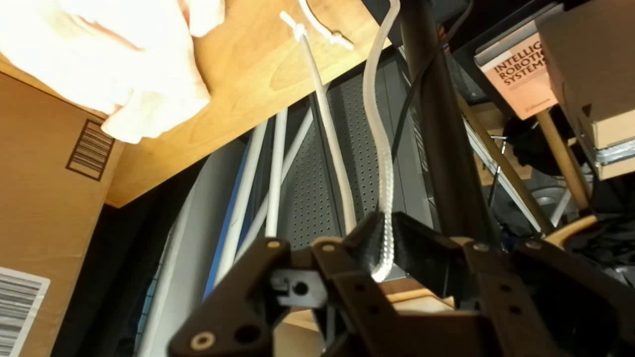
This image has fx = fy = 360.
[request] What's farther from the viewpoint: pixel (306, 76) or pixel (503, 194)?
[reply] pixel (503, 194)
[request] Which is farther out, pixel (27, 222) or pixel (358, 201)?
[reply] pixel (358, 201)
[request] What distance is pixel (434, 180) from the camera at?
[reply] 22.3 centimetres
